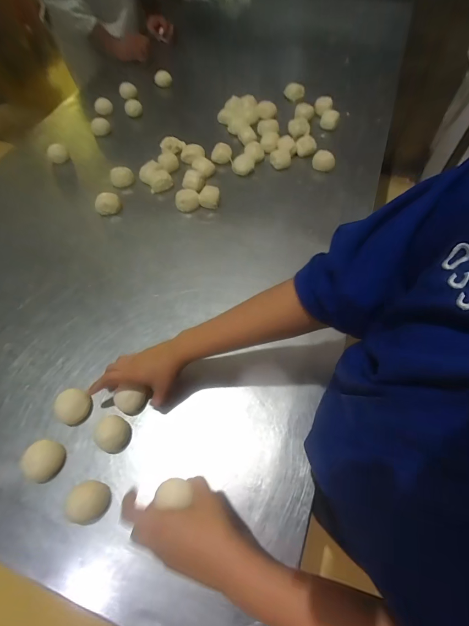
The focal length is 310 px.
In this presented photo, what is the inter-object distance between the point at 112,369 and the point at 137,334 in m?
0.130

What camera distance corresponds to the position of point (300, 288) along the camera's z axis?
1.236 feet

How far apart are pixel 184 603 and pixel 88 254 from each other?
2.276 ft

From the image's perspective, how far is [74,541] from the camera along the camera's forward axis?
0.449 m

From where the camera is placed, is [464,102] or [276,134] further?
[464,102]

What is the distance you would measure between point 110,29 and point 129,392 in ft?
5.114

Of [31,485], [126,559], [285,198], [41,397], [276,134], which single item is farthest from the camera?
[276,134]

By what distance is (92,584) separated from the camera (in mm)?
423

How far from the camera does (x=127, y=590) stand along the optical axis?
420 mm

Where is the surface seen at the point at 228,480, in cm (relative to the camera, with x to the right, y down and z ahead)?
(-0.9, 25.7, 47.9)

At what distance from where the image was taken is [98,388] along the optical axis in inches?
19.64

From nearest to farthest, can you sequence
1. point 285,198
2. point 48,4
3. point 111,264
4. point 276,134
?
1. point 111,264
2. point 285,198
3. point 276,134
4. point 48,4

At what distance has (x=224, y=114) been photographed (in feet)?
3.260

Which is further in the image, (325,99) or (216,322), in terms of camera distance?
(325,99)

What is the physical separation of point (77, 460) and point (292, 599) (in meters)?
0.383

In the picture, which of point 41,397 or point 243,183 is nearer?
point 41,397

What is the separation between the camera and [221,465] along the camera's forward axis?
19.31 inches

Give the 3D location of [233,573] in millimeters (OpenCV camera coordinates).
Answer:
(-1, 244, 293)

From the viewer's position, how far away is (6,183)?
2.720 ft

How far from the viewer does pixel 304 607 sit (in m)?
0.276

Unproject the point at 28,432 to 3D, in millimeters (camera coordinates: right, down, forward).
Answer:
(-355, 206, 537)

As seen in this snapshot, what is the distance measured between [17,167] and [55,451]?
78.8 centimetres

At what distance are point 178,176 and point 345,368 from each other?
0.759 meters
